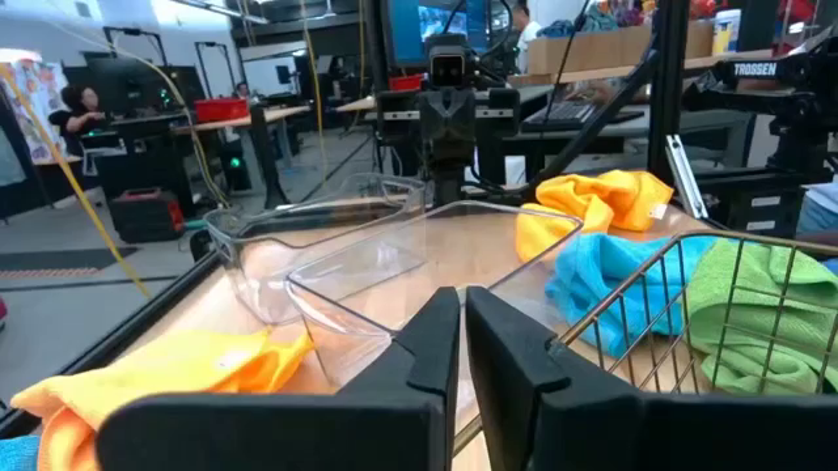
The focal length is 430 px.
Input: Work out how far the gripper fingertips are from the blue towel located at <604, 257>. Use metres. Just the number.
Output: 0.370
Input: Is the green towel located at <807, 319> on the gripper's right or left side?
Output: right
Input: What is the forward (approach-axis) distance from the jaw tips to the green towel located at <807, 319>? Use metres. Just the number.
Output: 0.177
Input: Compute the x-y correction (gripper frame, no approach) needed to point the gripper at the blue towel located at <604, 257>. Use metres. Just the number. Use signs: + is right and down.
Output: 0.176, 0.110
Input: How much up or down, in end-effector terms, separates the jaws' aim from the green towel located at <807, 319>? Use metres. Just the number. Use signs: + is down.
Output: 0.107
